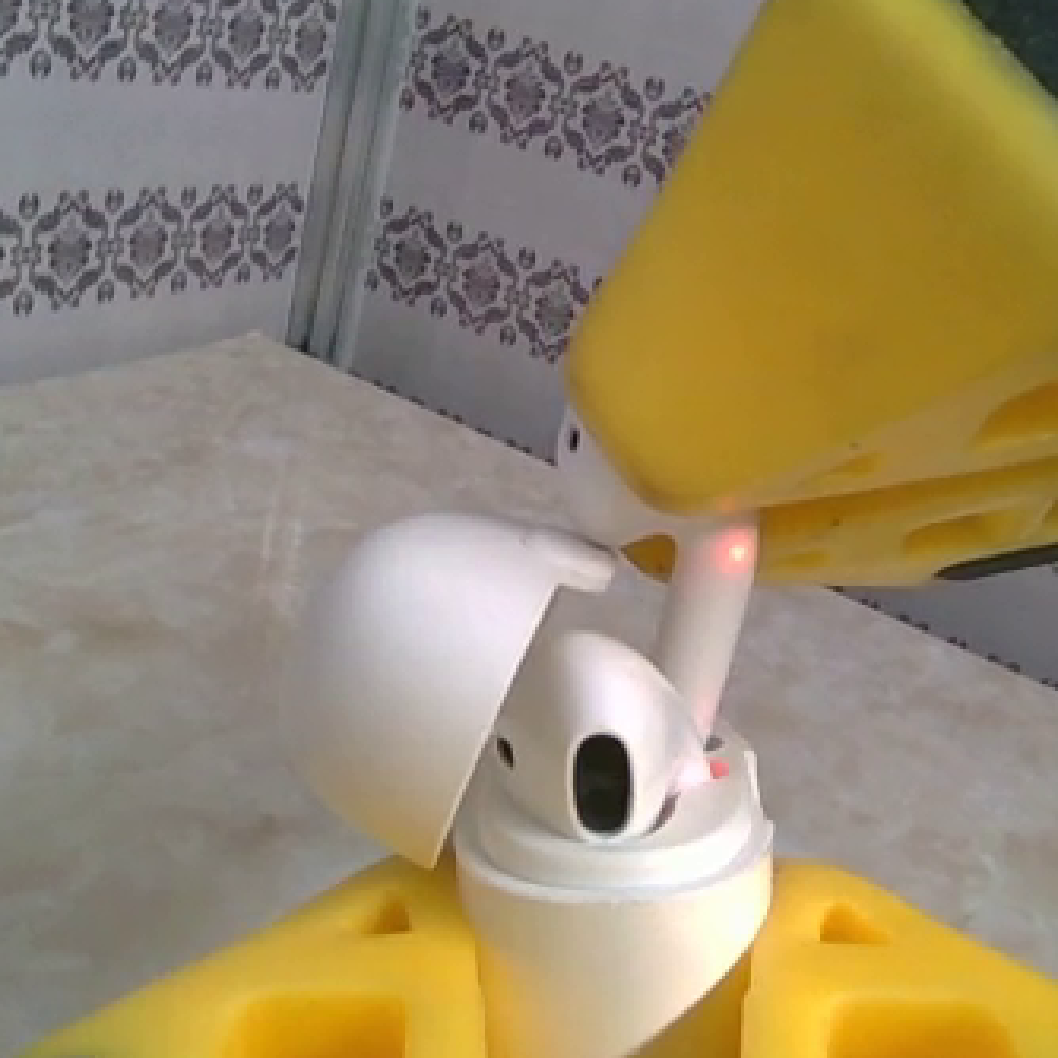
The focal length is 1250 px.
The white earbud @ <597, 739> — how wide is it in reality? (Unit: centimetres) 1.2 centimetres
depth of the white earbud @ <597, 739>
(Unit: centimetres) 7.6 centimetres
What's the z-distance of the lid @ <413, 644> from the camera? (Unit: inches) 3.0 inches
